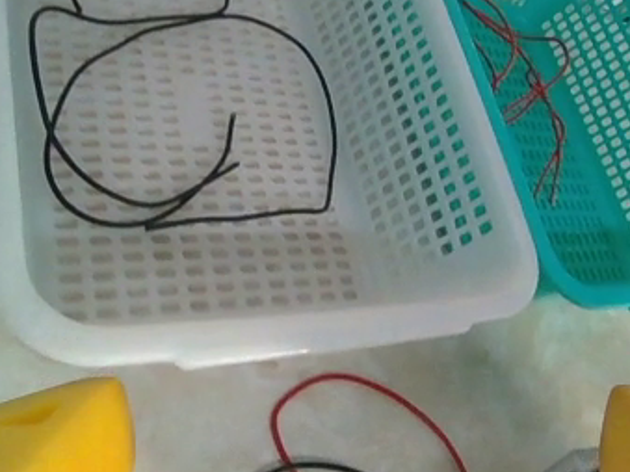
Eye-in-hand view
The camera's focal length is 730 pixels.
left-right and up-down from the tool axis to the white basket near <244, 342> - Left: 4.6 centimetres, down: 11.2 centimetres.
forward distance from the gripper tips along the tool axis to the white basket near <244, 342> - 14.5 centimetres.
